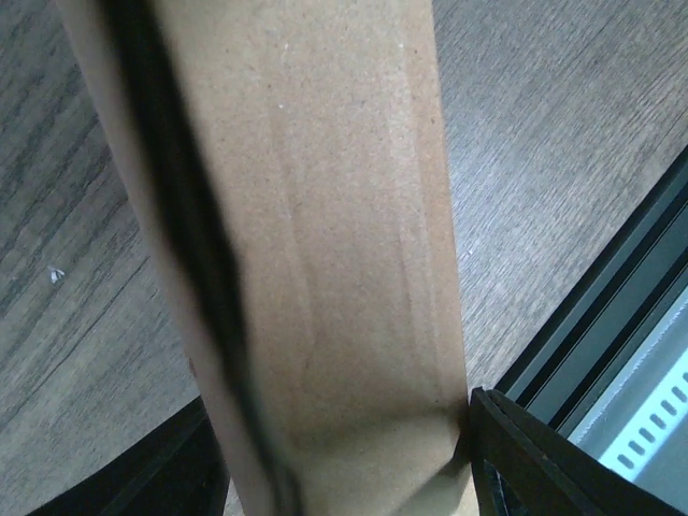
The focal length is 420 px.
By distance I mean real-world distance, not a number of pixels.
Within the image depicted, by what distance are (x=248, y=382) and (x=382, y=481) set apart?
3.5cm

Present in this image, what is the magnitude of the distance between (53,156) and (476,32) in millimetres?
177

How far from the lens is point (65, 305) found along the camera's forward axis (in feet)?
0.533

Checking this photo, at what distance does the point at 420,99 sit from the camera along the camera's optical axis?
0.062 meters

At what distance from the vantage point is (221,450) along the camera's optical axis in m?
0.086

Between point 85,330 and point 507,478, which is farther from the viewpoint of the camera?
point 85,330

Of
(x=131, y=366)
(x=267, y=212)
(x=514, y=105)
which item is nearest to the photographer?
(x=267, y=212)

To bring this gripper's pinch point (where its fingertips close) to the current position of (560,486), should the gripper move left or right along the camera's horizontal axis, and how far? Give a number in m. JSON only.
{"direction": "right", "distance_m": 0.028}

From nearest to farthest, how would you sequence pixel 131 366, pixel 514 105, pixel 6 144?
pixel 6 144 < pixel 131 366 < pixel 514 105

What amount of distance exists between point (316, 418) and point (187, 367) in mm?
126

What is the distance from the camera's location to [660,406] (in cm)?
26.1

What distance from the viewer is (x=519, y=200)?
0.207m

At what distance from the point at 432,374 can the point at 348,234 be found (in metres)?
0.032

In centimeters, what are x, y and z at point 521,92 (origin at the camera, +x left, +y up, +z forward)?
(-8.1, 7.8, 19.4)

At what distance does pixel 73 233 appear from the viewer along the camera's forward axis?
158 millimetres

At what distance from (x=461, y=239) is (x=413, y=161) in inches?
5.72

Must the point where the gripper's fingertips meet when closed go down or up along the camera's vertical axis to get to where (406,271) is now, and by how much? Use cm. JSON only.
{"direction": "up", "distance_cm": 3.3}

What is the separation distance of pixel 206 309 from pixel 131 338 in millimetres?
128

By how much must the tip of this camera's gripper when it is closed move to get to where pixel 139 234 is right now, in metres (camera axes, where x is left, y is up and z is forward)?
(0.083, 0.045, 0.069)

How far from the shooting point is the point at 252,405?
7.1 cm

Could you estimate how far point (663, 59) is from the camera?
21.1 cm

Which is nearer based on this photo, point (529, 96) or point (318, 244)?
point (318, 244)

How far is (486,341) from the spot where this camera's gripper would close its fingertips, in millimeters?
144

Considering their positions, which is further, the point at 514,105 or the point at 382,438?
the point at 514,105

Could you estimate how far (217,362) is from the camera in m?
0.069

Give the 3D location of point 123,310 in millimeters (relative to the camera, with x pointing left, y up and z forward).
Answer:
(91, -20, 169)

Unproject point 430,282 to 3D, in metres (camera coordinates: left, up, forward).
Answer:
(-0.014, -0.003, 0.072)
